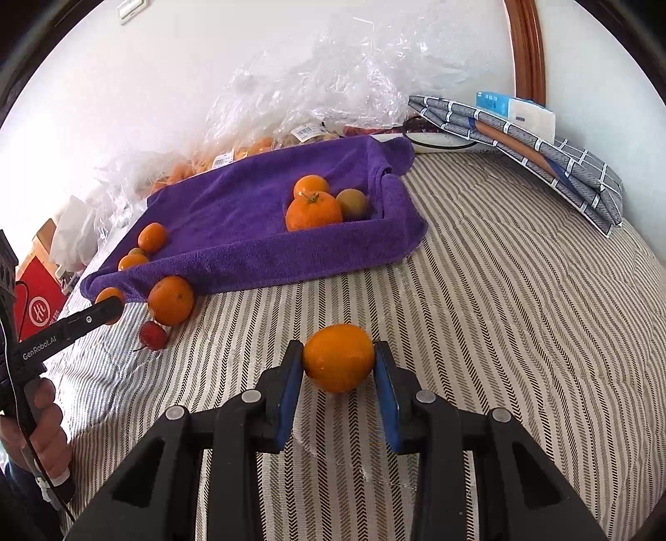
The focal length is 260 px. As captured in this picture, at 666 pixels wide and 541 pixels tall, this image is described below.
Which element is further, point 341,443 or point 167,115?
point 167,115

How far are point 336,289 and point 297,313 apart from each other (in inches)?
1.20

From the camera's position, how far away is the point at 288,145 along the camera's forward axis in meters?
0.352

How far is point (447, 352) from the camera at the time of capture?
12.8cm

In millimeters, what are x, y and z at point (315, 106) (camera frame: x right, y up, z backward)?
(-36, 275, -332)

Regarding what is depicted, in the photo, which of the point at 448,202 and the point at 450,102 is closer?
the point at 448,202

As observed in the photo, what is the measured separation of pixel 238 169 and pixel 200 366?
269mm

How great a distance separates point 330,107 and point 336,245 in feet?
0.945

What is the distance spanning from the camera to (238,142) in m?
0.388

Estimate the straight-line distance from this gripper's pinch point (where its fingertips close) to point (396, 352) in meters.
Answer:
0.032

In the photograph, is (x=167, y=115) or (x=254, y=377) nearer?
(x=254, y=377)

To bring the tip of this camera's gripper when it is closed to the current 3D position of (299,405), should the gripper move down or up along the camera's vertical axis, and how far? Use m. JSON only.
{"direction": "down", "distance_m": 0.028}

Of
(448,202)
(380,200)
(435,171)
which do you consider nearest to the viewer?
(380,200)

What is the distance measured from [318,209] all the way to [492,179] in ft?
0.725

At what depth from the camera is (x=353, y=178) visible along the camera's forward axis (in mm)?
265

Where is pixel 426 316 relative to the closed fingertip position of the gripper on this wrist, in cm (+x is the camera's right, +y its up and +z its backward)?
(5.2, 1.6, -1.6)

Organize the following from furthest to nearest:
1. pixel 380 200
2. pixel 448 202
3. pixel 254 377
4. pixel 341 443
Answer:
pixel 448 202 > pixel 380 200 > pixel 254 377 > pixel 341 443

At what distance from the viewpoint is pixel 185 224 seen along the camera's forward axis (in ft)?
0.939

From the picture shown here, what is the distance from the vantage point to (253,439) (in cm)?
6.5

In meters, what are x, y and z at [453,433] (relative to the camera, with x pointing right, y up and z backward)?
(0.033, -0.043, -0.059)

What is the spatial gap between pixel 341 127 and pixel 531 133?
29.8 cm

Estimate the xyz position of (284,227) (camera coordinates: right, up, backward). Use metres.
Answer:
(-0.048, 0.050, -0.226)

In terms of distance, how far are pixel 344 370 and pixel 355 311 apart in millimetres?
57

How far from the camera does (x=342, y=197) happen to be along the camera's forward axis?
0.195 metres

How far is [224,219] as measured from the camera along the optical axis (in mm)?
268

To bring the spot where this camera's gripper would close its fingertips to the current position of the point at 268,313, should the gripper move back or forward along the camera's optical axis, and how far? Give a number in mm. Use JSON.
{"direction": "forward", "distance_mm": 41}

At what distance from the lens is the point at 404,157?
27.6cm
